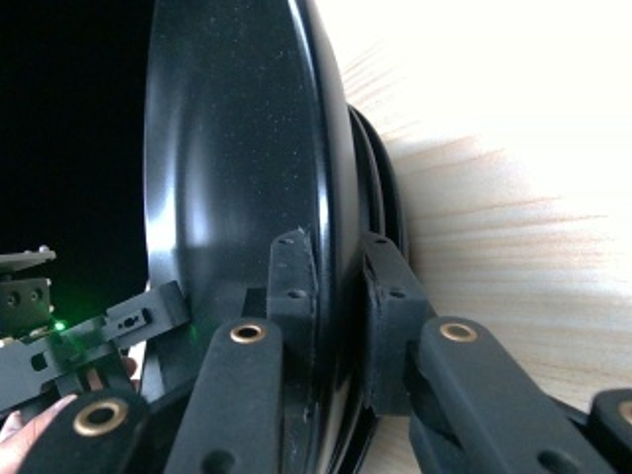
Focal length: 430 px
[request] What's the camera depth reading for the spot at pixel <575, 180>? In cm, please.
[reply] 11.7
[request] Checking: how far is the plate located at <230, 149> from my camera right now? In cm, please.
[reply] 19.9
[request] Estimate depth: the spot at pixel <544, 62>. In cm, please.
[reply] 13.5
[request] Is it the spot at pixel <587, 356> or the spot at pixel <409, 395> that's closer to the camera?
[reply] spot at pixel <409, 395>
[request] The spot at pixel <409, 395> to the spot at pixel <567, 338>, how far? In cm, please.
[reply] 5.4
